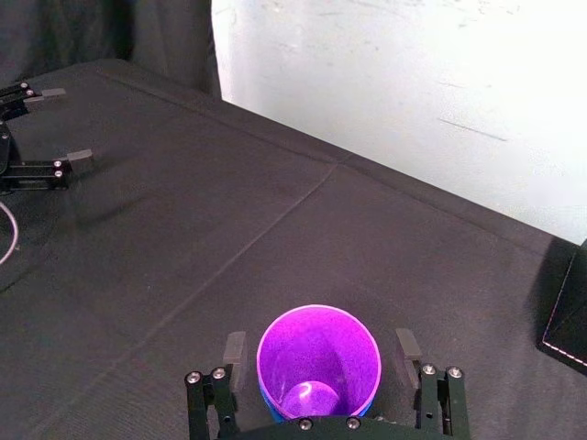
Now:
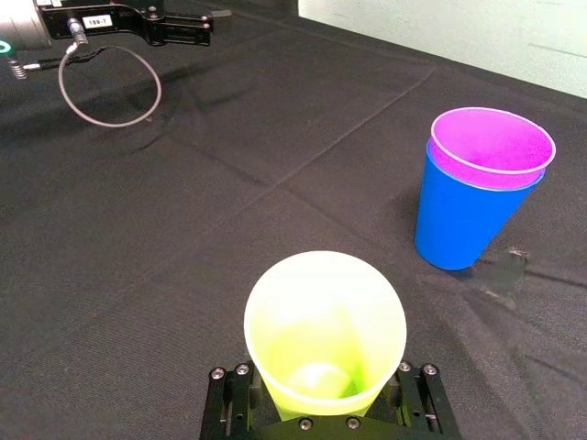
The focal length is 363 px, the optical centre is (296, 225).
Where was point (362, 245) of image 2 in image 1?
hidden
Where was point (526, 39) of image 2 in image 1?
[434, 114]
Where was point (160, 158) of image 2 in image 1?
[21, 304]
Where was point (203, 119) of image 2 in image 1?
[80, 244]
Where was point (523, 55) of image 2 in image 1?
[433, 127]
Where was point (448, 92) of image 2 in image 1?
[345, 197]
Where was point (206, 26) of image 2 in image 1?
[59, 173]
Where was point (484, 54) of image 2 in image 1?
[399, 123]
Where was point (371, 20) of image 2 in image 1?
[293, 83]
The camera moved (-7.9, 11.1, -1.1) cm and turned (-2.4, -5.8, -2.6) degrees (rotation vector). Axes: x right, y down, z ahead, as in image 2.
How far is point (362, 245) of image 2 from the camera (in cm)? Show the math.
Match in image 1: hidden, so can't triangulate
Depth ≈ 26.8 cm
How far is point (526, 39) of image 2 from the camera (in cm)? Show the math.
Match in image 1: (434, 114)
Lens distortion: small
Without the rotation = (434, 114) rotated by (2.4, 5.8, 2.6) degrees = (486, 99)
Parallax in y = 99 - 39 = 60 px
Pixels from centre = 99 - 225 = -126 px
Depth = (focal length × move down - pixels from centre × move ahead) / parallax = (363 × 11.1 - (-126) × (-1.1)) / 60 = (4029.3 - 138.6) / 60 = 3890.7 / 60 = 64.8 cm
